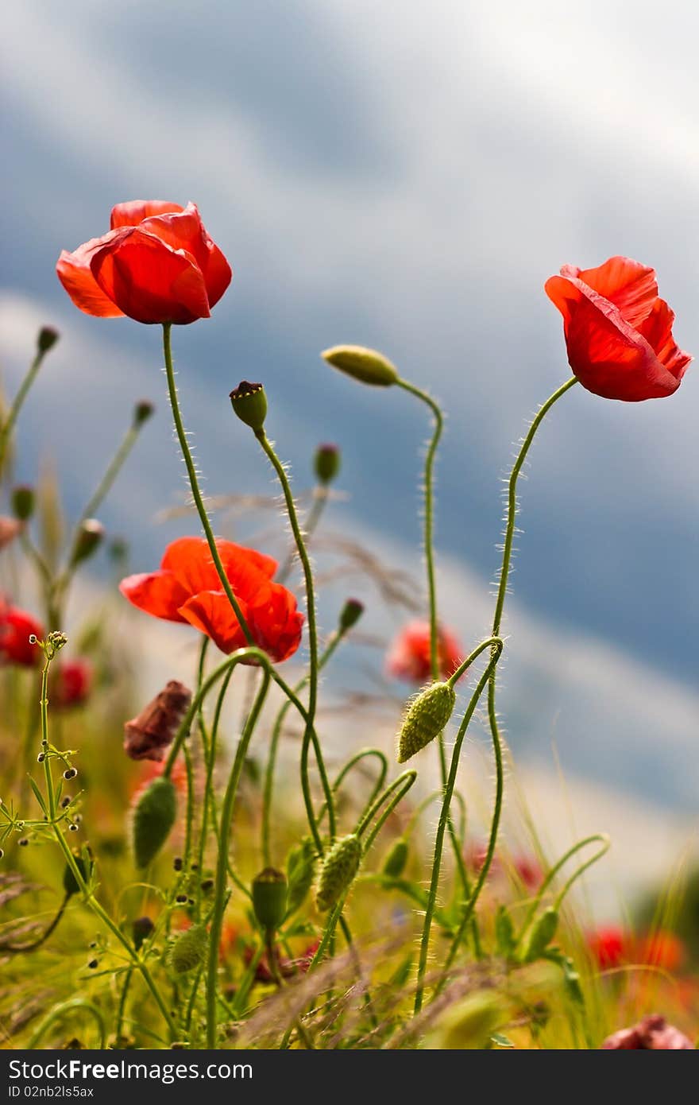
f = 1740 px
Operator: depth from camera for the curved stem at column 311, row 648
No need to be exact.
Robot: Close to 50 cm.
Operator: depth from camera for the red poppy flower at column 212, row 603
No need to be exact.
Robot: Close to 50 cm.
